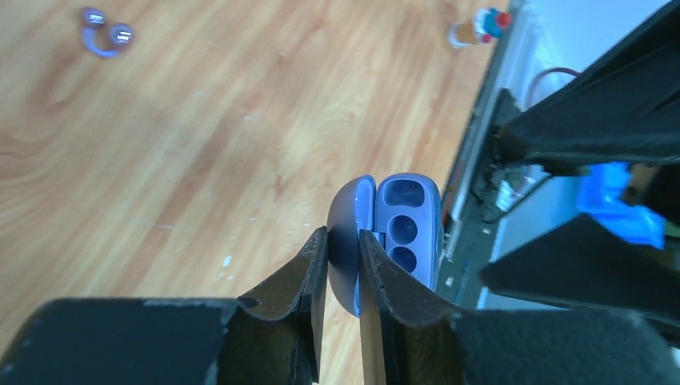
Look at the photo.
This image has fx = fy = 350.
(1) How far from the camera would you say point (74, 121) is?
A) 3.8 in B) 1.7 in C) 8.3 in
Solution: C
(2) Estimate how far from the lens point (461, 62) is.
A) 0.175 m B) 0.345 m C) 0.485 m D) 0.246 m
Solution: C
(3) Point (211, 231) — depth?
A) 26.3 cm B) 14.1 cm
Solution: A
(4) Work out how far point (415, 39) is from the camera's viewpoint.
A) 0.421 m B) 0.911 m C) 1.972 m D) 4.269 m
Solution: A
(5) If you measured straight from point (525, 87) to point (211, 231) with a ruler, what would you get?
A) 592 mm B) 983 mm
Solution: A
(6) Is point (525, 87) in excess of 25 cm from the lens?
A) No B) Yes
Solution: B
